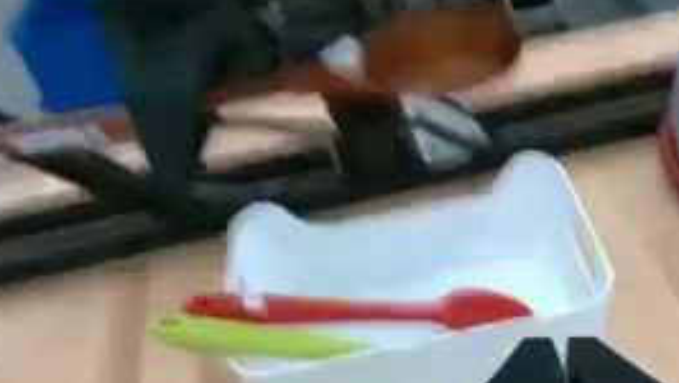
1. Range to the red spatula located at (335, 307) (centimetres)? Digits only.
43.5
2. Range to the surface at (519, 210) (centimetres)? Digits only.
49.0
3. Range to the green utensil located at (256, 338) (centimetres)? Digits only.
40.7
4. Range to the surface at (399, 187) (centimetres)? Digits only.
61.4
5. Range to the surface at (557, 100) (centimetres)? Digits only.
64.4
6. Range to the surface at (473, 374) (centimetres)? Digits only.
40.0
